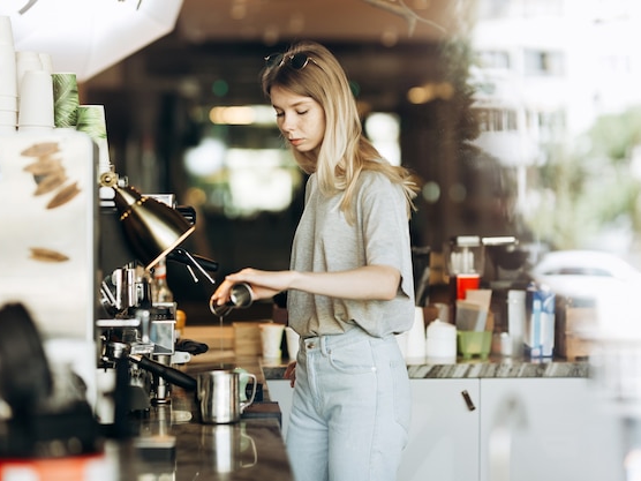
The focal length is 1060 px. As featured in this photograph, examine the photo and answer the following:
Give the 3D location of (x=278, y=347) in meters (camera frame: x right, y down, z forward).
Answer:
(-0.16, 0.40, 3.94)

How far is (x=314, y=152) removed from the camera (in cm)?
256

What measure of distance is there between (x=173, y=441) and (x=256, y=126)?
340 centimetres

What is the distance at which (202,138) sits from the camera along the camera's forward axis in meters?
5.24

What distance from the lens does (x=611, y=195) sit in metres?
4.72

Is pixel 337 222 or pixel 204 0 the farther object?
pixel 204 0

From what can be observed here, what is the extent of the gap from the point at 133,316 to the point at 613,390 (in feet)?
6.39

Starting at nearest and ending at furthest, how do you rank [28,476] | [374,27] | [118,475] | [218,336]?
[28,476] → [118,475] → [218,336] → [374,27]

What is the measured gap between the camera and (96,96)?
5.05 meters

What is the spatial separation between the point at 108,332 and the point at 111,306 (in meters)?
0.15

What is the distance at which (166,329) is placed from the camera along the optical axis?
2785 mm

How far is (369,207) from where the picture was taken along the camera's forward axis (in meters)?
2.35

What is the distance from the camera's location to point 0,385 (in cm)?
123

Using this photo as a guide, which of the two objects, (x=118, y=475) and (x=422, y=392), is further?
(x=422, y=392)

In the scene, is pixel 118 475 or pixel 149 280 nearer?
pixel 118 475

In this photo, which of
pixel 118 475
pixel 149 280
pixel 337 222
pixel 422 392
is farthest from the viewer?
pixel 422 392

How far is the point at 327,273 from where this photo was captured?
7.25 feet

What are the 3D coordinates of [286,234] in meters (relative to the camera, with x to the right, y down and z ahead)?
(-0.17, -0.03, 5.36)

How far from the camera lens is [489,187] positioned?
16.1 feet

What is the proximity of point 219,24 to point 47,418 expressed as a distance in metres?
4.13

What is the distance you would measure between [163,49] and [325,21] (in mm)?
794

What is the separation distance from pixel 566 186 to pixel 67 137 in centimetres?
338

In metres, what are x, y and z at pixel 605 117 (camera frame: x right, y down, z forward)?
(1.25, -0.54, 4.64)
